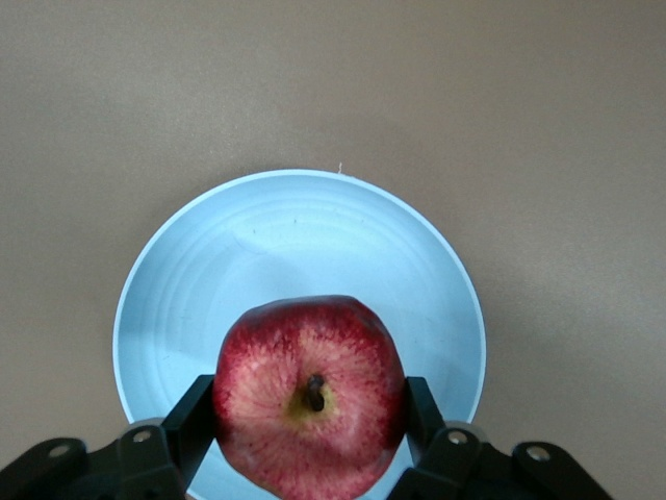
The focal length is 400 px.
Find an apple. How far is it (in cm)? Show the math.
Pixel: (308, 384)
Opposite edges: (213, 400), (403, 395)
Apparent size = √((403 - 213)² + (400 - 395)²) = 190 px
Actual size ≈ 6.5 cm
Depth = focal length × actual size / apparent size = 400 × 6.5 / 190 = 13.7 cm
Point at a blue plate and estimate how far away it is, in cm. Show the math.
Pixel: (274, 234)
Opposite edges: (121, 296), (474, 295)
Apparent size = √((474 - 121)² + (296 - 295)²) = 353 px
Actual size ≈ 18.5 cm
Depth = focal length × actual size / apparent size = 400 × 18.5 / 353 = 21.0 cm
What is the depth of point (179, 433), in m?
0.121
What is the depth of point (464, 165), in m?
0.229
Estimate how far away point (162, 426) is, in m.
0.118
